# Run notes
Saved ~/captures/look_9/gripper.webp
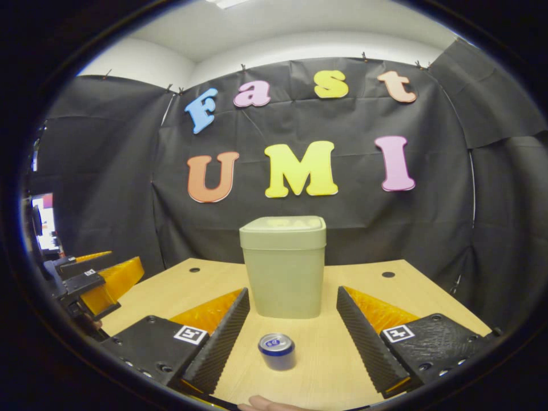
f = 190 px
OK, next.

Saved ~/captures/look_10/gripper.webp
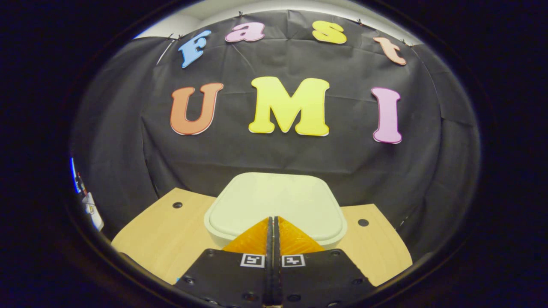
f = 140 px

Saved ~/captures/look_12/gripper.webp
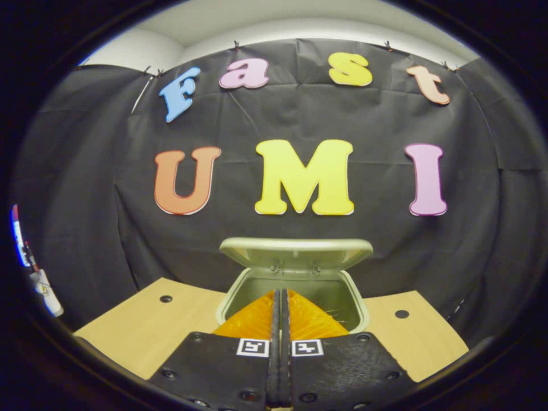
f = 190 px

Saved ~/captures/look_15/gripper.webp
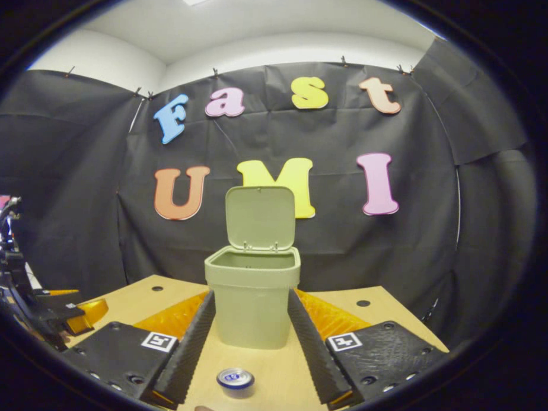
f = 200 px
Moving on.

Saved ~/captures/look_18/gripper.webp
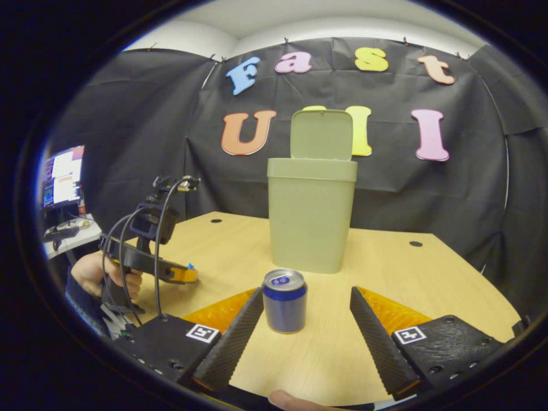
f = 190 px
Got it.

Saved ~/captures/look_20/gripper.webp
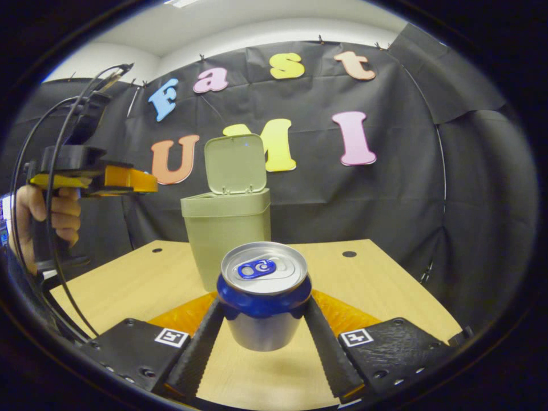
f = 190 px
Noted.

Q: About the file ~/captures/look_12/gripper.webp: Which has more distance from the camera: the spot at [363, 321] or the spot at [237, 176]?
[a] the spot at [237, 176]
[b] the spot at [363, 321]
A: a
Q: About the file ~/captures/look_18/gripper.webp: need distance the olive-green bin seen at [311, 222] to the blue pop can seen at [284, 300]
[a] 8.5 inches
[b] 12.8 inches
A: a
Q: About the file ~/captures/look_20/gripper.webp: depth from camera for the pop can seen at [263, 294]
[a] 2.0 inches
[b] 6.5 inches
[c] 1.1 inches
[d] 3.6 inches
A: d
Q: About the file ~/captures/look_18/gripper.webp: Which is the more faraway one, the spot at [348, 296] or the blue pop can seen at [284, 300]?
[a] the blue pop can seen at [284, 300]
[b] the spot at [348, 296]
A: b
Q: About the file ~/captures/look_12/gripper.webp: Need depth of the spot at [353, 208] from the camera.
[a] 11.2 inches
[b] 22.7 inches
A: b
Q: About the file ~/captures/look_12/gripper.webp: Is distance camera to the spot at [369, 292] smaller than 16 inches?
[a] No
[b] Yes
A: a
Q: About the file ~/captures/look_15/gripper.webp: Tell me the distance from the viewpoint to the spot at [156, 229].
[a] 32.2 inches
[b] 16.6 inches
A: a
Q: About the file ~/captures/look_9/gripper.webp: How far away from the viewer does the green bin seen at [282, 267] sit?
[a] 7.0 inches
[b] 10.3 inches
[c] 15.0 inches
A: c
